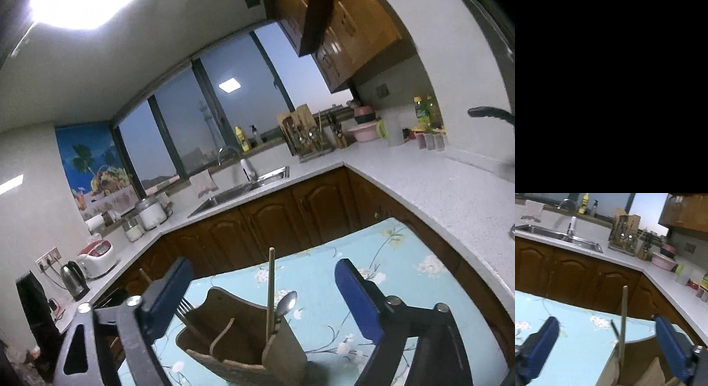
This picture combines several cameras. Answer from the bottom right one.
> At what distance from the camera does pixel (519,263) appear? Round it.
roughly 107 centimeters
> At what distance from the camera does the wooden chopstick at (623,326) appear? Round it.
roughly 18 centimeters
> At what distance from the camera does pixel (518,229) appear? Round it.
roughly 108 centimeters
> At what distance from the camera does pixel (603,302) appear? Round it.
roughly 135 centimeters
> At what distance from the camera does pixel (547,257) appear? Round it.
roughly 110 centimeters
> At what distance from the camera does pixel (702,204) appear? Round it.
roughly 99 centimeters
